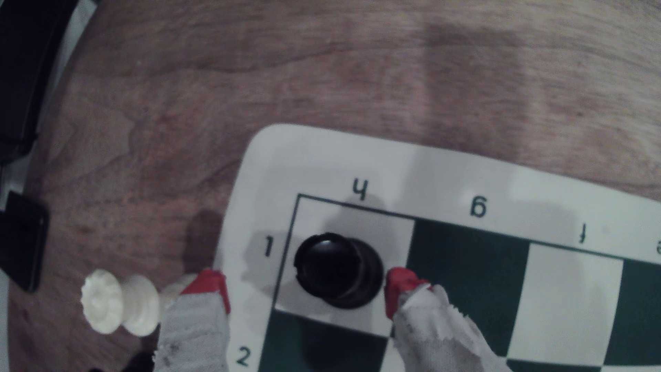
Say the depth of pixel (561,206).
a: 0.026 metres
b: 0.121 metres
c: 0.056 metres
b
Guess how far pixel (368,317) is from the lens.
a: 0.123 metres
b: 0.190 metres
a
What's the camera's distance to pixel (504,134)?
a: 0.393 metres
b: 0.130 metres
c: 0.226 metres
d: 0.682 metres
b
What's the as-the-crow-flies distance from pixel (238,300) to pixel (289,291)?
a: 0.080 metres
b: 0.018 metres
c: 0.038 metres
b
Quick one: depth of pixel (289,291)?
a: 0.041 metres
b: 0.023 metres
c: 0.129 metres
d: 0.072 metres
c
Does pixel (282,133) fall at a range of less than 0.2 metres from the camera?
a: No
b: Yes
b
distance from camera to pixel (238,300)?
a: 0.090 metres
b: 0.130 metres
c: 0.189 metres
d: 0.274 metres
b
